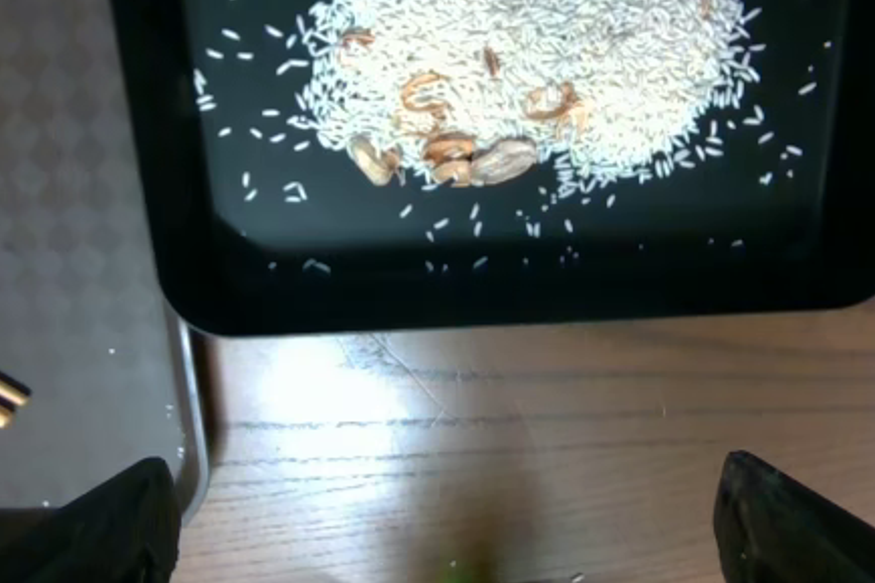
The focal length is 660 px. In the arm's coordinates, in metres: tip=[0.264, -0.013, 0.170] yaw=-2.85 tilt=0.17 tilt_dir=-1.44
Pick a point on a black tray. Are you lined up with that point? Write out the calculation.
Black tray: pixel (710, 245)
Going straight down, the gripper lands at: (423, 245)
Gap right in the image ≈ 0.120 m
Gap up in the image ≈ 0.000 m
Image right, in the arm's axes = (cos(yaw), sin(yaw)) = (cos(-2.85), sin(-2.85)) = (-0.958, -0.287)
Image up, in the arm's axes = (-sin(yaw), cos(yaw)) = (0.287, -0.958)
Move = gap right * image right + gap up * image up = 0.120 * (-0.958, -0.287) + 0.000 * (0.287, -0.958) = (-0.115, -0.034) m
New position = tip + move = (0.264, -0.013) + (-0.115, -0.034) = (0.149, -0.047) m
Length of the move = sqrt((-0.115)^2 + (-0.034)^2) = 0.120 m
Lined up (within 0.02 m)? 0.120 >= 0.02, so no
